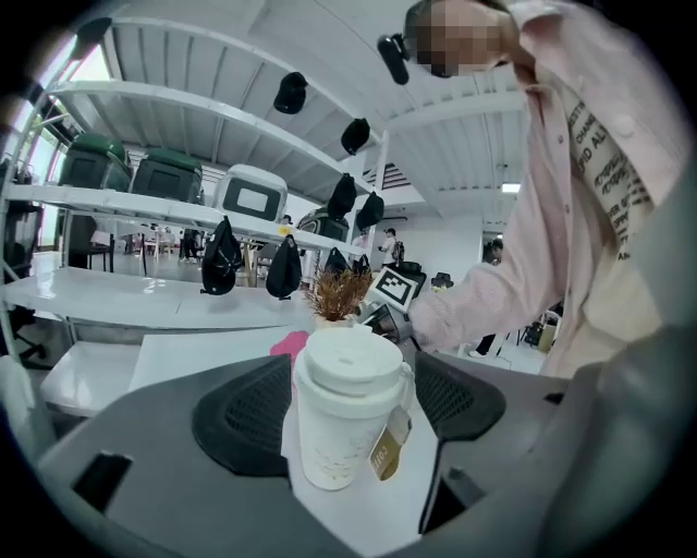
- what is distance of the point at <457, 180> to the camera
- 2.55 m
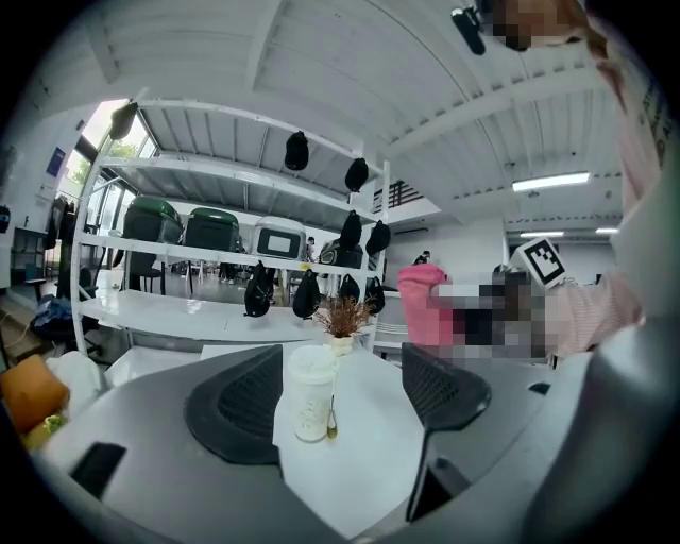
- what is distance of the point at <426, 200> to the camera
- 3.66 m
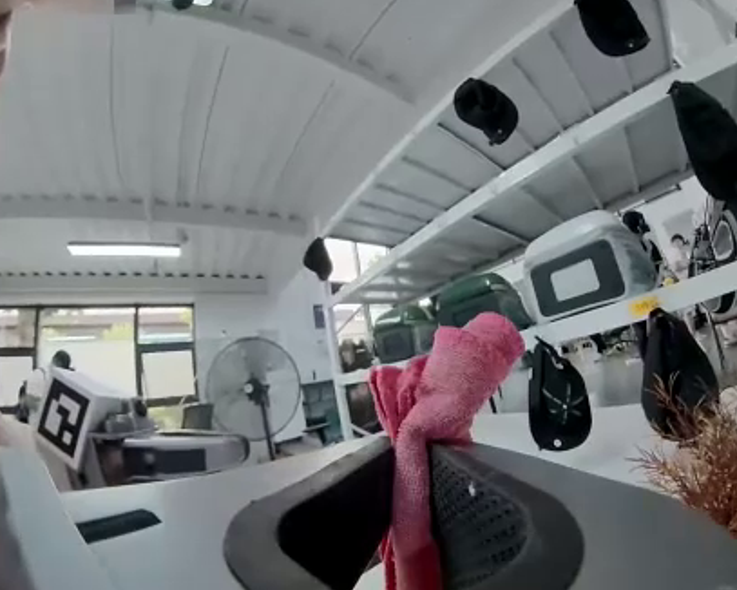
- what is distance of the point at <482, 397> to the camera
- 0.09 m
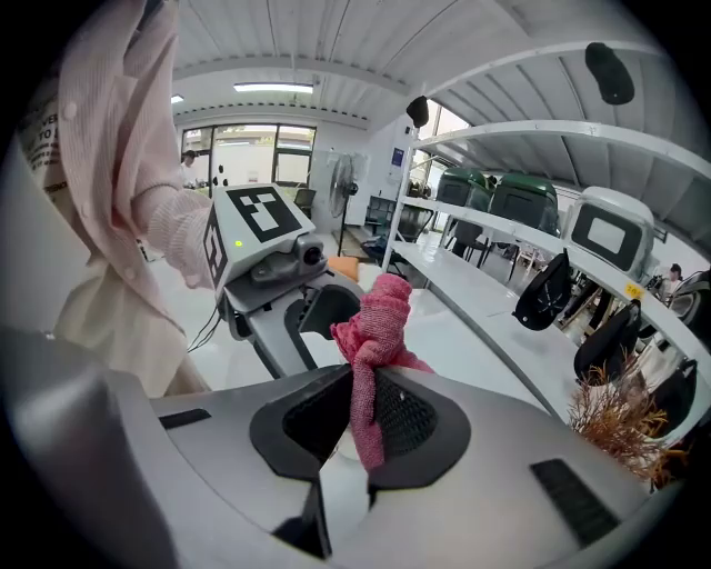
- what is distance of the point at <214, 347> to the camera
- 0.31 m
